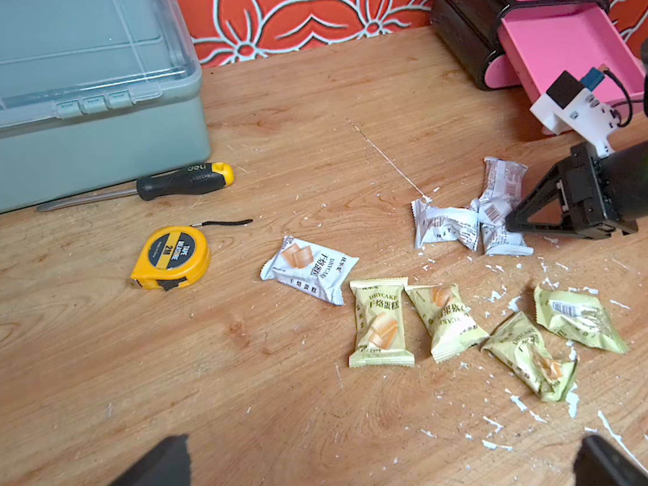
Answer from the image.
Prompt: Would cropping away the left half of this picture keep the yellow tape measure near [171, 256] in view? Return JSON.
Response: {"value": "no"}

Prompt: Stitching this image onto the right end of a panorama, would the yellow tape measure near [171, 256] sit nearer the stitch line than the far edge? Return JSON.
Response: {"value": "yes"}

